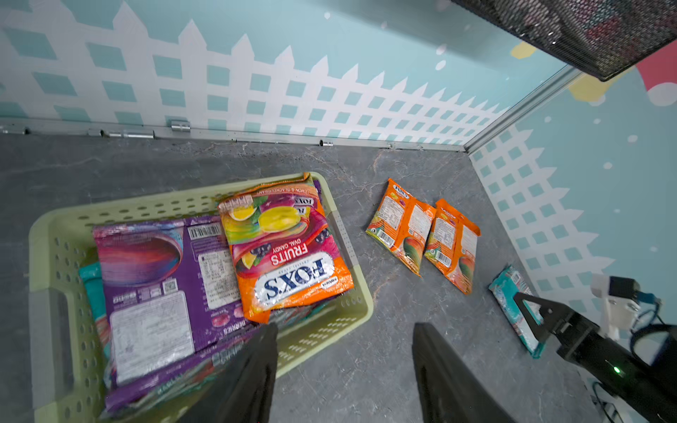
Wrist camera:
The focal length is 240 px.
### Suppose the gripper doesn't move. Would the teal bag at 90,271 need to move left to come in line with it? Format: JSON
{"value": false}

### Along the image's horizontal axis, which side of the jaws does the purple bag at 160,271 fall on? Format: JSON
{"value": "left"}

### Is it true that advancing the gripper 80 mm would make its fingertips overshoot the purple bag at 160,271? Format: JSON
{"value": false}

